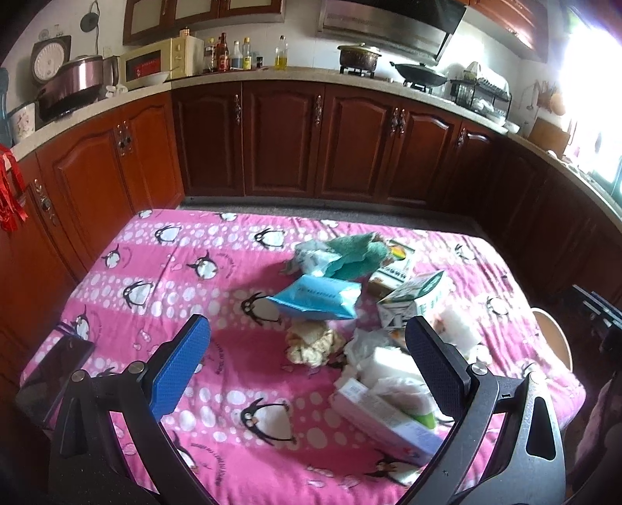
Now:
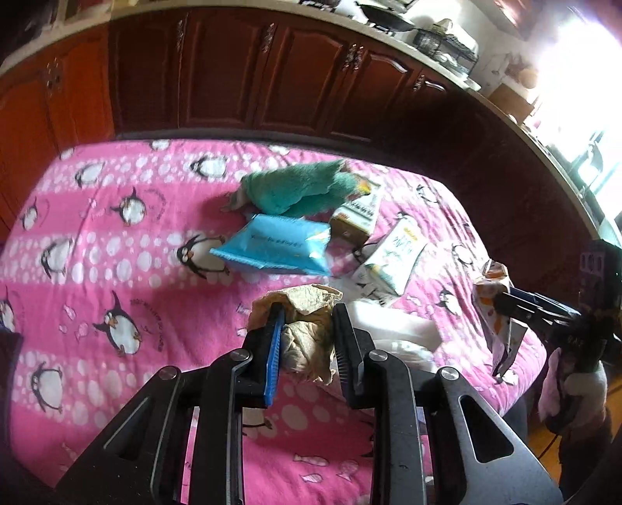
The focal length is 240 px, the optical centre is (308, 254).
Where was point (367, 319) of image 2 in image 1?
[381, 360]
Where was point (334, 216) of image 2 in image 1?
[371, 280]
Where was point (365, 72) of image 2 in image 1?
[411, 134]
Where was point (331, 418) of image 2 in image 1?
[348, 443]
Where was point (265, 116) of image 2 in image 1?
[325, 185]
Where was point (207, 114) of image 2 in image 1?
[271, 184]
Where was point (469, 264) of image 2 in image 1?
[504, 315]
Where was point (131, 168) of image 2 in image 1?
[205, 234]
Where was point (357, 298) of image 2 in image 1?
[381, 345]
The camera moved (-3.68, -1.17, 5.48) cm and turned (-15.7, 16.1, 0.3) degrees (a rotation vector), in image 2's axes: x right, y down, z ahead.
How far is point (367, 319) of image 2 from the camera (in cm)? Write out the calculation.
In image 1: (381, 360)
Lens distortion: too large to triangulate
Depth ~ 17.3 cm
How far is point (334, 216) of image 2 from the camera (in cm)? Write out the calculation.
In image 1: (371, 280)
Lens distortion: small
With the camera's turn undone = (371, 280) rotated by (15.7, -16.1, -0.3) degrees = (302, 213)
Parallax in x = 302 - 334 = -32 px
Pixels from centre = 302 - 308 = -6 px
Depth = (focal length * move right - pixels from centre * move ahead) / parallax = (240 * (-3.68) - (-6) * 5.48) / (-32) = (-883.2 - (-32.88)) / (-32) = -850.32 / (-32) = 26.6 cm
